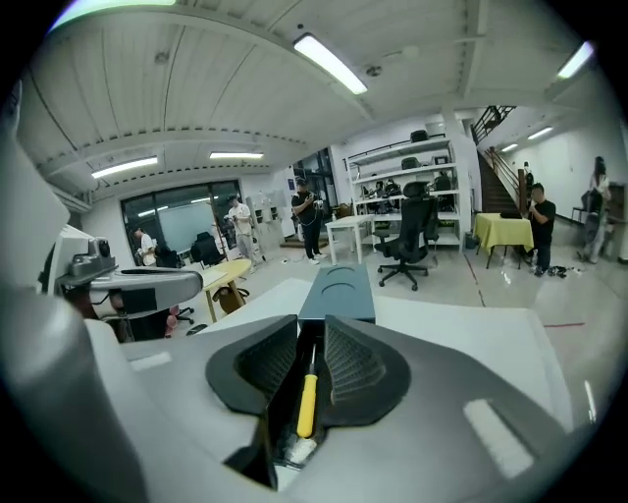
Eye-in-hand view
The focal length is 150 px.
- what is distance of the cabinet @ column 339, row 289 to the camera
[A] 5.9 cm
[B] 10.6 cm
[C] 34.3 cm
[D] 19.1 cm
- [C] 34.3 cm
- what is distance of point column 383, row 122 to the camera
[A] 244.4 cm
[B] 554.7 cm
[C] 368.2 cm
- [A] 244.4 cm
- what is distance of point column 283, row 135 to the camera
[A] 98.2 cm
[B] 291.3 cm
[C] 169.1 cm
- [B] 291.3 cm
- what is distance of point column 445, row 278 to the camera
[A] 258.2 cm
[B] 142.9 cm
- [B] 142.9 cm
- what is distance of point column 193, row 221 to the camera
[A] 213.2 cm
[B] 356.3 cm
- [B] 356.3 cm
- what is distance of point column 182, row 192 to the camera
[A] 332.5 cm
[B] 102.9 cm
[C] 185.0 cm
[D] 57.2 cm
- [A] 332.5 cm
